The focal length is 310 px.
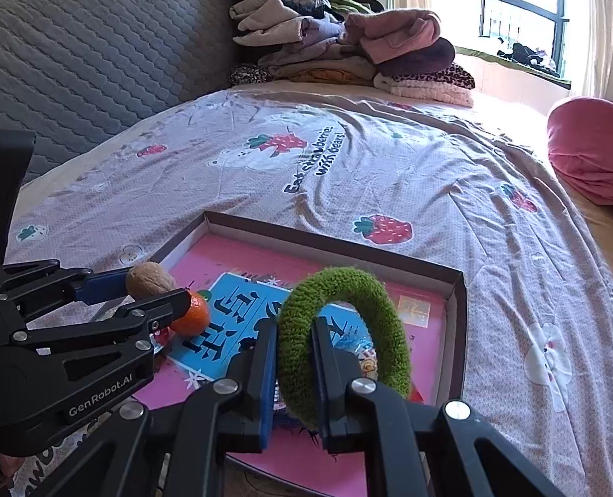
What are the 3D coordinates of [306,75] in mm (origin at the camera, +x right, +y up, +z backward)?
(7, 688, -1078)

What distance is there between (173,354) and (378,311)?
0.190 m

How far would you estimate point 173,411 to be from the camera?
0.224 feet

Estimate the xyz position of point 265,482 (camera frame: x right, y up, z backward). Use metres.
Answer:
(-0.026, -0.159, -0.162)

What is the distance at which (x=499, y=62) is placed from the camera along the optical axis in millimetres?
1843

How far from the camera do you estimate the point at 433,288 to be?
29.0cm

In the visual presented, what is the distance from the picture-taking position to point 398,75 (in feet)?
3.085

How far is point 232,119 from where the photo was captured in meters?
0.670

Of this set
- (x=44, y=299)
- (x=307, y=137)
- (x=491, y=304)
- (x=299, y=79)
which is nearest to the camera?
(x=44, y=299)

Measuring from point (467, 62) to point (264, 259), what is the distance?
267.2 cm

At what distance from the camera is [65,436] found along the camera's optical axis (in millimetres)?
66

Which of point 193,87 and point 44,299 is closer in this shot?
point 44,299

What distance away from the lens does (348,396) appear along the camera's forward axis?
0.075 meters

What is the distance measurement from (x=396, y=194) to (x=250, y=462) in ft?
1.257

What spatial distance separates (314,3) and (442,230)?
49.99 inches

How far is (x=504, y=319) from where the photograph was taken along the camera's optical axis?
0.263 meters

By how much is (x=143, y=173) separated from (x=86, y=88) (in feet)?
1.448

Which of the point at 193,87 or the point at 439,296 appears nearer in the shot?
the point at 439,296

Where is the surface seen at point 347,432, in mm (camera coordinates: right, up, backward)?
(10, -45, -64)

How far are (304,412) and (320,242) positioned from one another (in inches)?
9.04

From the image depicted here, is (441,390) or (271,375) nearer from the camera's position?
(271,375)

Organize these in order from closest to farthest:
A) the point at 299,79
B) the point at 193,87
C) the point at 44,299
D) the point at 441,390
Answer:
1. the point at 44,299
2. the point at 441,390
3. the point at 193,87
4. the point at 299,79

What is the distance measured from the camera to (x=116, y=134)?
0.712 metres
